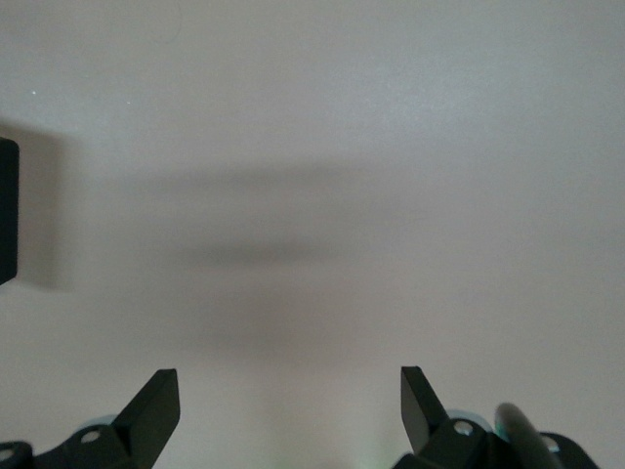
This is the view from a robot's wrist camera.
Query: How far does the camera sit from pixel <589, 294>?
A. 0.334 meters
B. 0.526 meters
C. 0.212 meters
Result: B.
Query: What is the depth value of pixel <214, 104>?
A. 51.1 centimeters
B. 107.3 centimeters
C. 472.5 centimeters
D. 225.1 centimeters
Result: A.
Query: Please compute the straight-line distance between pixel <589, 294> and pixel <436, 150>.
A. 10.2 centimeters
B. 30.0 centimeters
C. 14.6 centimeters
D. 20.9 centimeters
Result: B.
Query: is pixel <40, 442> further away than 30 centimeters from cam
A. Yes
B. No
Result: A.
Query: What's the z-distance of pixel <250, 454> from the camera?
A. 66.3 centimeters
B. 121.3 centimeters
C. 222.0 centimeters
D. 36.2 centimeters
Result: A.
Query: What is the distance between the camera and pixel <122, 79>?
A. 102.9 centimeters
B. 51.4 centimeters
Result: B.
